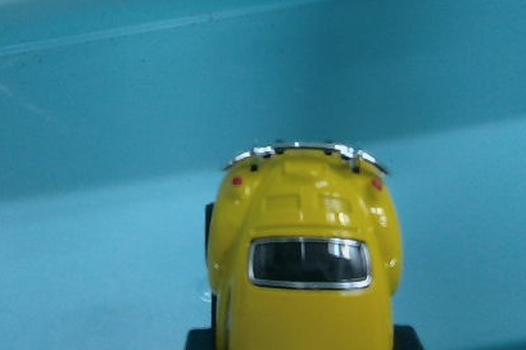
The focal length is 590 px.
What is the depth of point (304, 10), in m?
0.229
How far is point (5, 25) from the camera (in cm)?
16.7
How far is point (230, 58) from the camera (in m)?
0.230
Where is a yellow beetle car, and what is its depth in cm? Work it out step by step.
Position in the image: (302, 233)
Opposite edges: (214, 299), (390, 299)
Size in the image = 390 - 214 = 176 px
True size ≈ 4.1 cm
Depth = focal length · true size / size in the image = 590 · 4.1 / 176 = 13.7 cm
